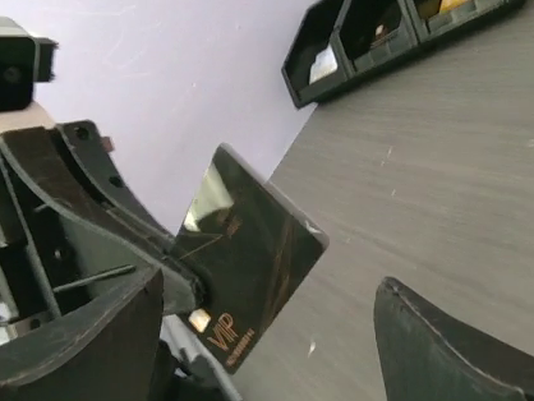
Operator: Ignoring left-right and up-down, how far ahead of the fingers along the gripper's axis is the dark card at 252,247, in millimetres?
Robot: 29
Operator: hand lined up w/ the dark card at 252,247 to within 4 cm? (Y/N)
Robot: Y
